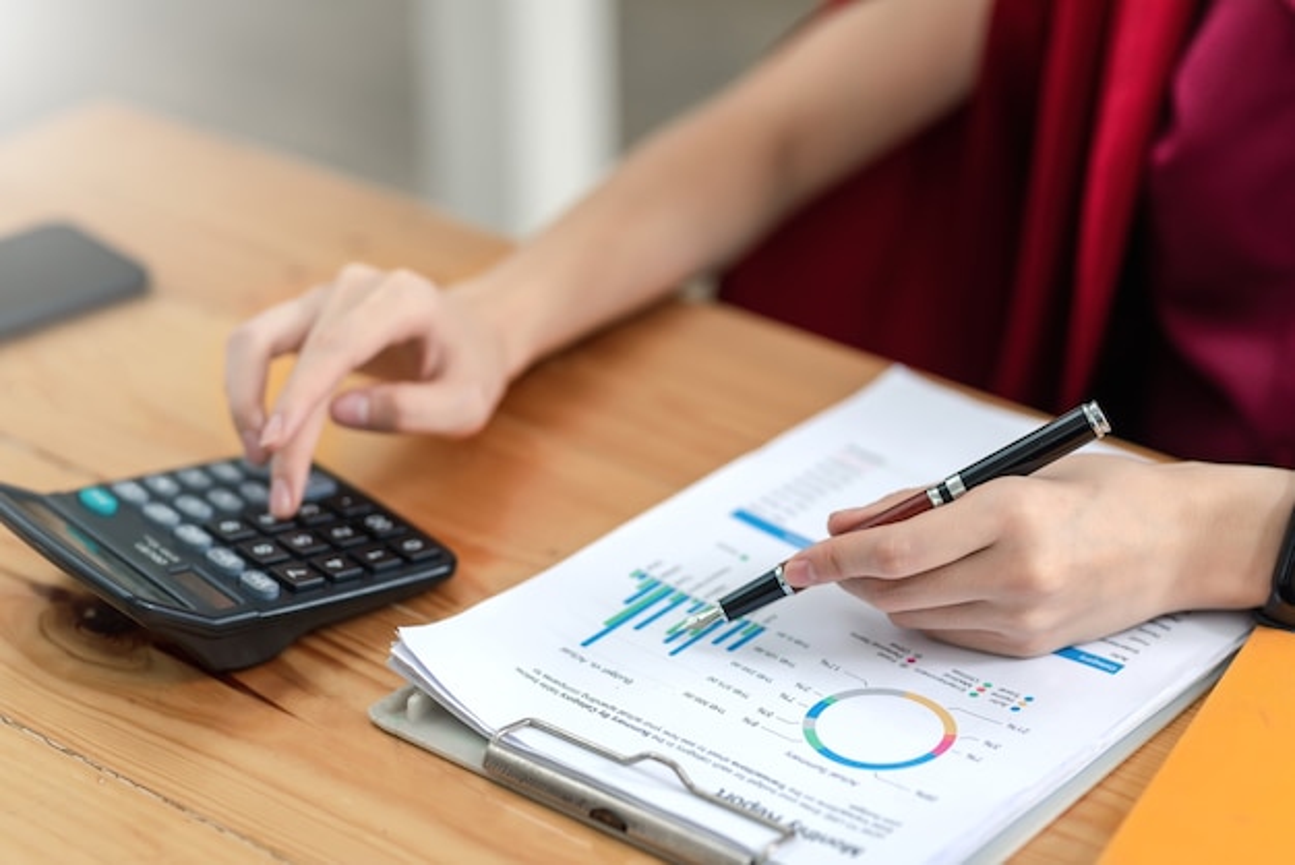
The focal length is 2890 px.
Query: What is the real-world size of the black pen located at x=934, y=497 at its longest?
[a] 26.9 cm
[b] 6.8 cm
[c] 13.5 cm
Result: c
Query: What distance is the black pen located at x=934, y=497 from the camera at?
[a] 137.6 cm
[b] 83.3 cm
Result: b
